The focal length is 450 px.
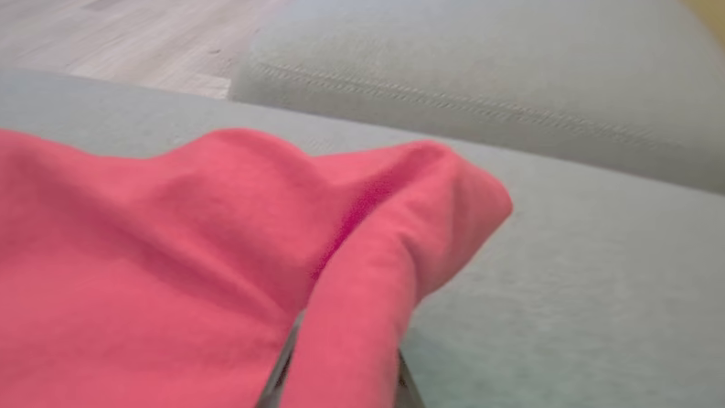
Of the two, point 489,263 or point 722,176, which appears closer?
point 489,263

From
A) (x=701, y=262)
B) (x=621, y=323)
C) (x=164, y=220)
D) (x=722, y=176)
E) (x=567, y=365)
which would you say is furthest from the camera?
(x=722, y=176)

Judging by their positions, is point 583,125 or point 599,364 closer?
point 599,364

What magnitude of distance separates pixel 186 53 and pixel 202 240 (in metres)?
1.338

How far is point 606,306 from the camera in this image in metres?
0.184

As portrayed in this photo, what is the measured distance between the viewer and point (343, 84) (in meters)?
0.448

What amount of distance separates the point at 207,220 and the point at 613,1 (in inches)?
25.51

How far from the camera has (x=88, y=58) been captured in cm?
123.2

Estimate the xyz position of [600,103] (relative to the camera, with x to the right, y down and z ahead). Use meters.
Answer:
(0.208, -0.086, 0.425)

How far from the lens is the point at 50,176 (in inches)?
4.59

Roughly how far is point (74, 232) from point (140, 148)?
14.0 centimetres

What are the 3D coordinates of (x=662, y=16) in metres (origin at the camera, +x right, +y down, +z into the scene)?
(0.363, -0.225, 0.602)

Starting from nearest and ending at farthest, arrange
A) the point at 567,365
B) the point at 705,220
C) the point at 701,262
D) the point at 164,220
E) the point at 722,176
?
the point at 164,220 → the point at 567,365 → the point at 701,262 → the point at 705,220 → the point at 722,176

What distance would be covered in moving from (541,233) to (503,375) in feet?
0.301

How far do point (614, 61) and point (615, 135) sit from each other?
9.2 cm

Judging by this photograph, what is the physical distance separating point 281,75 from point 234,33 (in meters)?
1.088

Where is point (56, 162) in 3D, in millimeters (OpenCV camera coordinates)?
(-82, -11, 118)

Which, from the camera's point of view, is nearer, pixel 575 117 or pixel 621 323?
pixel 621 323

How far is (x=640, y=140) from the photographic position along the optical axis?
1.353 feet

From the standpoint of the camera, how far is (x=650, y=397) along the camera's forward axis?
0.150 meters

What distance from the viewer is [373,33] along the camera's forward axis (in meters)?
0.482

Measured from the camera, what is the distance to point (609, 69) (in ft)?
1.488

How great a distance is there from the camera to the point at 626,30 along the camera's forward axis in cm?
52.8
